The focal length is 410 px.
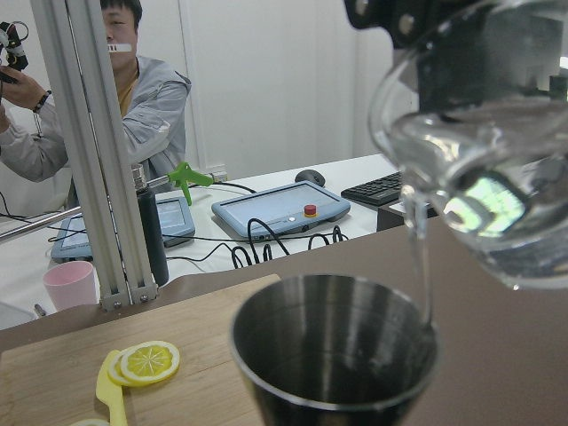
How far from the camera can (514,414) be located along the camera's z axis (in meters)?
0.368

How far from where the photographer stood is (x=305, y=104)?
2.723 m

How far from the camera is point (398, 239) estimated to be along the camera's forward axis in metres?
0.681

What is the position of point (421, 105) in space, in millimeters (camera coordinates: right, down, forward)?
(35, -29, 107)

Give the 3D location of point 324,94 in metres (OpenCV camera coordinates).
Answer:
(0.257, -0.779, 2.661)

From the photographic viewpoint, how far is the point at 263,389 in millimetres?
158

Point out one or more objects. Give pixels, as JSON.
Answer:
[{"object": "clear glass tumbler", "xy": [479, 177]}]

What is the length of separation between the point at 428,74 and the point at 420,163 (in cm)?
2.3

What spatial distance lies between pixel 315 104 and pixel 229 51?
2.189ft

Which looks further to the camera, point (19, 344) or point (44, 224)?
point (44, 224)

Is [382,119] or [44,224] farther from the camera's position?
[44,224]

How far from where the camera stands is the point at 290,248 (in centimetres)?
87.8

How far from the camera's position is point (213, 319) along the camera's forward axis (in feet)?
1.584

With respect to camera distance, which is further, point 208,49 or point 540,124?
point 208,49

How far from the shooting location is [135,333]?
1.529 ft

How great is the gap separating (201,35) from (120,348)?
221.3 centimetres

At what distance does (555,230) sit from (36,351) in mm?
496

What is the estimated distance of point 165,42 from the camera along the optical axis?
7.391 ft
